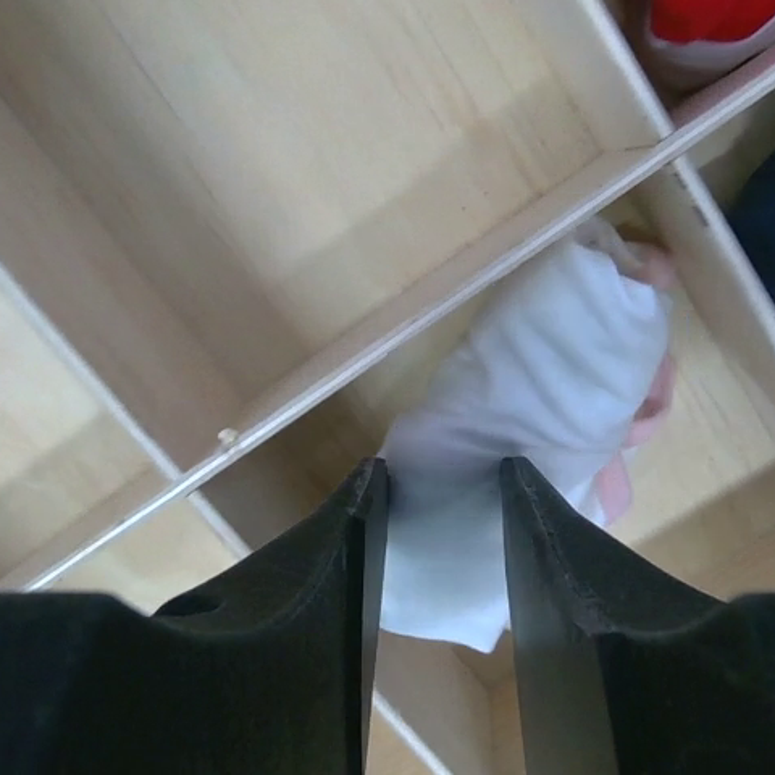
<question>how much further forward from the jaw tips to the white cloth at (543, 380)
[cm] Answer in JSON.</question>
<answer>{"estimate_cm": 0.7}</answer>
<question>Does the white cloth sit on the left-hand side of the gripper in this picture? Answer in JSON.</question>
<answer>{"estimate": false}</answer>
